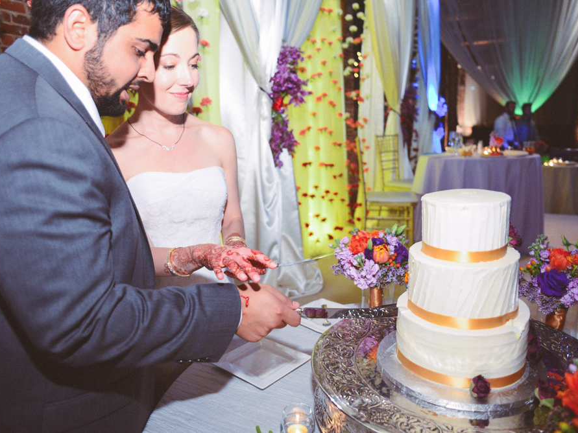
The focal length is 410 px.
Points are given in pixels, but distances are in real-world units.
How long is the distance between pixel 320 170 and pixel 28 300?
495cm

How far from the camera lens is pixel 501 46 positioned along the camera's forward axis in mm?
9244

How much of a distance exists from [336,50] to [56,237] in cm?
540

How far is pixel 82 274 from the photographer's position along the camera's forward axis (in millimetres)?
750

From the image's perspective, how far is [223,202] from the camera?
221 cm

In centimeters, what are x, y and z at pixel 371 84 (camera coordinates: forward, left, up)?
(711, -141, 226)

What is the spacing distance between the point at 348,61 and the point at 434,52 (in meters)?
2.54

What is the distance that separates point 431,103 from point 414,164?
1.28 metres

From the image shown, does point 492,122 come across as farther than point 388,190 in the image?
Yes

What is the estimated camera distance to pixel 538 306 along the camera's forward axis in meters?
1.40

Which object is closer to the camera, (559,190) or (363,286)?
(363,286)

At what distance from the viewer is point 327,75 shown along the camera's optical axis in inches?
215

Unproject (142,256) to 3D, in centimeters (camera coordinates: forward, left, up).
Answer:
(111, 40, -11)

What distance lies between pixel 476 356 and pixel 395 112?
6.93 m

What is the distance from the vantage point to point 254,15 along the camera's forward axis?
405 centimetres

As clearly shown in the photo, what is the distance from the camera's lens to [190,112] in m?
3.82

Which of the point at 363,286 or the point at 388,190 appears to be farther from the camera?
the point at 388,190

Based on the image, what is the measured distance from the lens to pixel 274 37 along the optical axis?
419cm

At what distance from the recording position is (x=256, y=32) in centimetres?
407

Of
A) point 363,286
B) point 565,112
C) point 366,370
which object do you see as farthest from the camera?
point 565,112

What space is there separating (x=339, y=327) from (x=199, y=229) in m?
1.11

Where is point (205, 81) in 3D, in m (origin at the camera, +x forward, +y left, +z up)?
(3.89, 0.78, 1.27)

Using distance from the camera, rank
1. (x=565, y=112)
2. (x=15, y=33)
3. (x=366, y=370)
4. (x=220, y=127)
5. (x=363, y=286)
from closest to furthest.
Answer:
1. (x=366, y=370)
2. (x=363, y=286)
3. (x=220, y=127)
4. (x=15, y=33)
5. (x=565, y=112)
